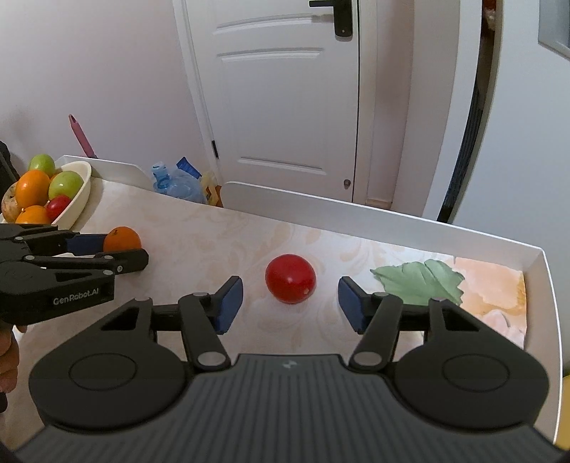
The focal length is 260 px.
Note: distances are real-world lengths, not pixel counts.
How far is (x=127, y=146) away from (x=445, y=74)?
1.114 meters

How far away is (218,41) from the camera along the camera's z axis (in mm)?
950

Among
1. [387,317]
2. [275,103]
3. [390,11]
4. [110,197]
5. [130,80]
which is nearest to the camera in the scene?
[387,317]

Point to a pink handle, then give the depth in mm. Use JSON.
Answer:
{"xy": [81, 137], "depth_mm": 454}

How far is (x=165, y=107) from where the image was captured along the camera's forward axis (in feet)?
3.473

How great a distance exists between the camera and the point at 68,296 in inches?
3.88

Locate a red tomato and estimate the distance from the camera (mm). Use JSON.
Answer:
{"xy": [290, 278], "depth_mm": 161}

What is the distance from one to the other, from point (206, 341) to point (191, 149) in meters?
1.402

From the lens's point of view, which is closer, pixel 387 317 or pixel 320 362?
pixel 320 362

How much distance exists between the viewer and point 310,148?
3.870 ft

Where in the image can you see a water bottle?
(177, 183)

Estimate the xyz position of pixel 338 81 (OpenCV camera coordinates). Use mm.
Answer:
(194, -531, 910)

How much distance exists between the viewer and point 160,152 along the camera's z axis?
43.86 inches

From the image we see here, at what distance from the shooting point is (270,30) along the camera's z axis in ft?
2.796

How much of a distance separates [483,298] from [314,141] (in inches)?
42.47

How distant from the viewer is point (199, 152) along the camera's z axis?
54.22 inches

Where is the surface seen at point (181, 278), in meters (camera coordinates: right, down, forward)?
(-0.083, 0.046, 0.193)

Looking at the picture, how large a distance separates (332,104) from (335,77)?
0.396ft

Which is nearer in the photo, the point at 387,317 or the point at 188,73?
the point at 387,317

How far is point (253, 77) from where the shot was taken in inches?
40.50

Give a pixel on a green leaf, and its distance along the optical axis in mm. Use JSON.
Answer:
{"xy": [420, 281], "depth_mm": 169}
